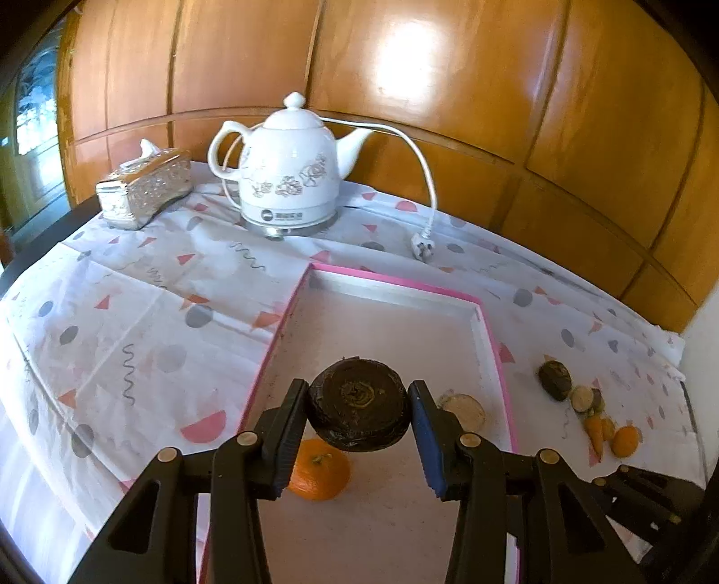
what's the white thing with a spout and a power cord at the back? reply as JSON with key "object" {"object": "electric kettle"}
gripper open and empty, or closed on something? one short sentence It's closed on a dark round object.
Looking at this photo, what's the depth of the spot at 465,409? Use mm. The picture puts the spot at 465,409 at a depth of 180 millimeters.
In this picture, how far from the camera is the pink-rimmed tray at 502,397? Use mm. Along the camera's viewing axis, the pink-rimmed tray at 502,397 is 193 millimeters out.
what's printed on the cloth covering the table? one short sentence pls It has grey dots, reddish triangles and half-circles, and dark squiggles.
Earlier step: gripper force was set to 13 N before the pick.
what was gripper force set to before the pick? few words Set to 13 N
